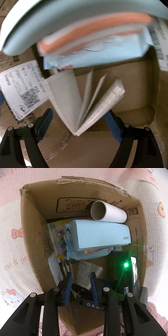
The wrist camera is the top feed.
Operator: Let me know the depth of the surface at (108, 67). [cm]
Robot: 15.0 centimetres.
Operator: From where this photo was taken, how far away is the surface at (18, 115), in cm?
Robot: 10.5 centimetres.
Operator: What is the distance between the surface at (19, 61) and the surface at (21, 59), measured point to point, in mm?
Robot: 8 millimetres.
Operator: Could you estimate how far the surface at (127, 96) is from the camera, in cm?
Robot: 15.7 centimetres.
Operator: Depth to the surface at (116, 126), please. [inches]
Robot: 2.9 inches.
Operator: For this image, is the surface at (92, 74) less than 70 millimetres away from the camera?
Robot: No.
